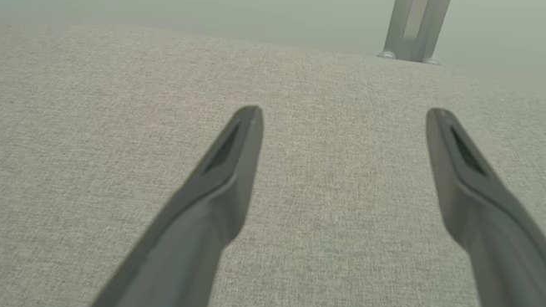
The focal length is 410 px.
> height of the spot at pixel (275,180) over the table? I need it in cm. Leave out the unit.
0.0
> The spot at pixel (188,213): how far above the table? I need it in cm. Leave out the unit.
14.1
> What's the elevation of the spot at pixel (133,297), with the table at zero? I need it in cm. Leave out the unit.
14.0
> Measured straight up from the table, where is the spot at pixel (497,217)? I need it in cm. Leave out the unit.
14.8
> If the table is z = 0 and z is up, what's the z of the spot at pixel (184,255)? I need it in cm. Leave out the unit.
14.0
